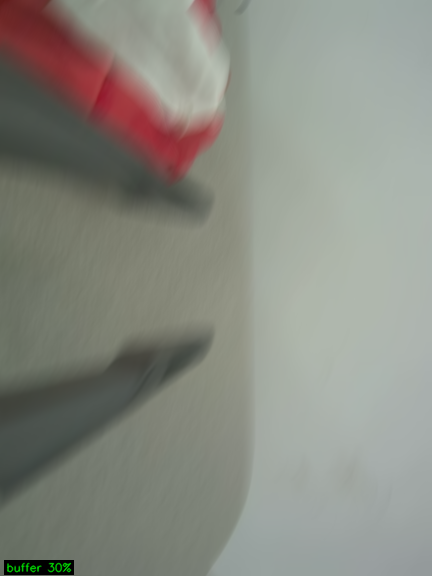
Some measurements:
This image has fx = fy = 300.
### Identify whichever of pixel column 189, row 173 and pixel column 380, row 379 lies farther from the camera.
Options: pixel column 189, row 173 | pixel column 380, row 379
pixel column 380, row 379

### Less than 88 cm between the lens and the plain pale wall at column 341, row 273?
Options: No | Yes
Yes

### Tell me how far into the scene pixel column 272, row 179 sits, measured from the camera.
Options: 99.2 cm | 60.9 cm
60.9 cm

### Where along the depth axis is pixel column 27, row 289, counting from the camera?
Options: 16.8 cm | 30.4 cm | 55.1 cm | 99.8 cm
16.8 cm

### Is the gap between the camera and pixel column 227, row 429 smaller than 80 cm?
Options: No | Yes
Yes

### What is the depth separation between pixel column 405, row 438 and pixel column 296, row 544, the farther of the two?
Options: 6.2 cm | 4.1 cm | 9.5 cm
9.5 cm

